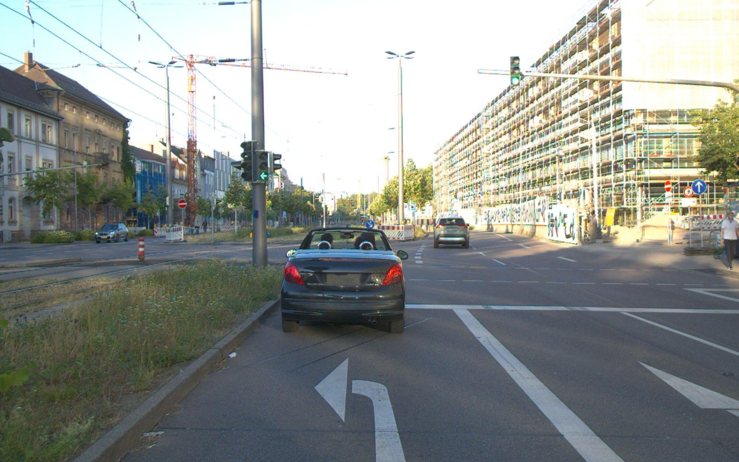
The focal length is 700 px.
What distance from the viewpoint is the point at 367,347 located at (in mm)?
8314

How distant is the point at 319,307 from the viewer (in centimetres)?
896

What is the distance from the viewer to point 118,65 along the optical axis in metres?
20.2

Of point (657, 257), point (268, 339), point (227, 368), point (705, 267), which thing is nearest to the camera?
point (227, 368)

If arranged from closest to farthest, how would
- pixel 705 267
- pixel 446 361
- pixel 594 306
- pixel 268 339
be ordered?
pixel 446 361 < pixel 268 339 < pixel 594 306 < pixel 705 267

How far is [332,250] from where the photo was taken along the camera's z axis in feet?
31.5

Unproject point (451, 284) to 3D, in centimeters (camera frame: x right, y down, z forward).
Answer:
(191, 119, 1617)

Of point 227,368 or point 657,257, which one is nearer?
point 227,368

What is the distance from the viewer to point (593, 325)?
33.7ft

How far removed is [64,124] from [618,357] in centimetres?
7660

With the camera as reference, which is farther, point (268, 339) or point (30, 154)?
point (30, 154)

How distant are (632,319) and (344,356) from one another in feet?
17.7

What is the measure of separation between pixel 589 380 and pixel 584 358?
1.13 m

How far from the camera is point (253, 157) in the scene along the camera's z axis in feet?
64.6

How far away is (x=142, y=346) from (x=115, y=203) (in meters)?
78.0

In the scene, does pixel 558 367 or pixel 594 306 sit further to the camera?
pixel 594 306

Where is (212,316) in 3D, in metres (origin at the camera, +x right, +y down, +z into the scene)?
(-2.08, 1.08, 9.33)

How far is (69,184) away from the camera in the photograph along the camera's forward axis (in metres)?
63.5

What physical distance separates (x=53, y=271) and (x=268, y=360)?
600 inches

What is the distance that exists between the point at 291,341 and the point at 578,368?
352 cm

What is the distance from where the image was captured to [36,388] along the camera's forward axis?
217 inches

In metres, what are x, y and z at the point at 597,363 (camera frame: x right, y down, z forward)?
(2.43, 1.35, 7.43)

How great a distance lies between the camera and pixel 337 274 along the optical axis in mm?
9115
